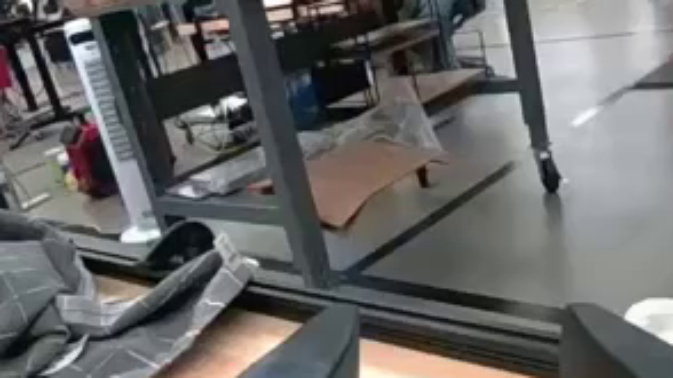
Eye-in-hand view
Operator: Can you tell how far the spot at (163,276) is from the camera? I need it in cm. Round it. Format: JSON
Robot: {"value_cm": 68}
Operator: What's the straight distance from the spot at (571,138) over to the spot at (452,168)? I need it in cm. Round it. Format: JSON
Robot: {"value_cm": 53}
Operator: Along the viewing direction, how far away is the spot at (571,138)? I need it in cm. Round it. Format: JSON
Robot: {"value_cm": 311}
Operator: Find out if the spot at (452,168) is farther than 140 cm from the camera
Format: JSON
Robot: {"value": true}
